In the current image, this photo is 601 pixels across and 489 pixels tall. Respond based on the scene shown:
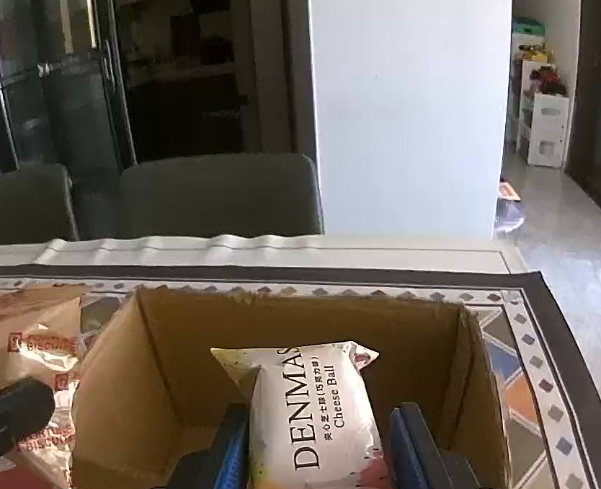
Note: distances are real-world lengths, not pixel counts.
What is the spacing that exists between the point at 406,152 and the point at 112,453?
1.265 m

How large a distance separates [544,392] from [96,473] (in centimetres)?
38.6

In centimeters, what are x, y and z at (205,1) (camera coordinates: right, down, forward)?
(-76.4, -194.4, 310.2)

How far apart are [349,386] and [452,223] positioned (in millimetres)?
1430

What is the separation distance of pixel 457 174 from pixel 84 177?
57.59 inches

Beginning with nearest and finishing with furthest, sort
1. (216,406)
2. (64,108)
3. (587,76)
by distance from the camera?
1. (216,406)
2. (64,108)
3. (587,76)

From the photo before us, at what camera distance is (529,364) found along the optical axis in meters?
0.401

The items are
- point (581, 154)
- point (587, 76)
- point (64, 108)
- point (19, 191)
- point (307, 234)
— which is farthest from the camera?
point (581, 154)

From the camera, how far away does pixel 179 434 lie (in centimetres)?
34.8

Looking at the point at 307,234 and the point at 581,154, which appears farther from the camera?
the point at 581,154

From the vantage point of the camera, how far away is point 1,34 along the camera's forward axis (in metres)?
1.442

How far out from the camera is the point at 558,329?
440mm

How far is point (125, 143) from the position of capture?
62.27 inches

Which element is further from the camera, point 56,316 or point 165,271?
point 165,271

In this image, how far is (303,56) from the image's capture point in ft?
4.106

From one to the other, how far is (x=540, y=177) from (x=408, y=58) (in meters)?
2.291

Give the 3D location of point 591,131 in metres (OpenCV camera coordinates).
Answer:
(2.194, -0.933, 2.810)

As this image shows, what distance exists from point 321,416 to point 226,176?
65.8 centimetres

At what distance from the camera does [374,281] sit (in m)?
0.561

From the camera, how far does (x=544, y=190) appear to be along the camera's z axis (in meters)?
2.745

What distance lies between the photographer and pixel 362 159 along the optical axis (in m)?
1.384

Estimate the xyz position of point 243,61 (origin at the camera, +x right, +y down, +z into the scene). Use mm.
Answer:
(-211, -677, 1539)

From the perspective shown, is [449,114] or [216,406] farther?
[449,114]
